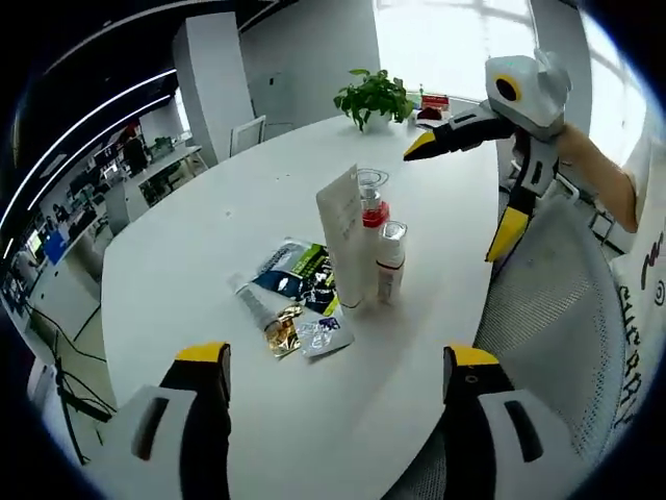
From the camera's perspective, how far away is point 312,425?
18.1 centimetres

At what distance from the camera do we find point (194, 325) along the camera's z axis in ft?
0.941

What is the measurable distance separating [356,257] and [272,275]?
7.44 inches

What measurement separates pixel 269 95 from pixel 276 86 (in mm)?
212

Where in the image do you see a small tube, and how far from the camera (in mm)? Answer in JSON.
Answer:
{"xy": [249, 301], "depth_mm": 279}

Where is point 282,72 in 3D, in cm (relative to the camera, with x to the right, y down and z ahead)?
(-79.5, -252.5, 231.5)

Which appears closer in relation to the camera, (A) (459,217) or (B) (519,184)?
(B) (519,184)

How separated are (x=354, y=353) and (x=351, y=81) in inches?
110.87

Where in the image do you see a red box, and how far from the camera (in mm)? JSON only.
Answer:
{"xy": [435, 103], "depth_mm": 1246}

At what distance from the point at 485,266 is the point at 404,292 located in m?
0.155

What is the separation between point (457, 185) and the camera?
1.663ft

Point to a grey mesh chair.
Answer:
[552, 313]

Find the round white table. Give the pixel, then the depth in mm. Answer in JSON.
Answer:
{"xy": [208, 250], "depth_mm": 424}

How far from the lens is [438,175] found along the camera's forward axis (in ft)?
1.824

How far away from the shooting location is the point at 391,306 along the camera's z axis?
0.285 m

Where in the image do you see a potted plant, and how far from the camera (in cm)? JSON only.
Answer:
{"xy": [374, 99], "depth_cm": 81.0}

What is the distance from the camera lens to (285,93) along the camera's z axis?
8.355ft

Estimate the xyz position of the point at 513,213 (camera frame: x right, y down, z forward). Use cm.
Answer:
(14.0, -2.9, 13.2)

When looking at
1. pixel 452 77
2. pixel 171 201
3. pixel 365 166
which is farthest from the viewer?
pixel 452 77

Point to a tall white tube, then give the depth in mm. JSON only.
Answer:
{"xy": [341, 241], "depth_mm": 185}

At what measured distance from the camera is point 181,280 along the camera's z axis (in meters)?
0.364

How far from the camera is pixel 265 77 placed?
2464mm

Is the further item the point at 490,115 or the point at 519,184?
the point at 490,115
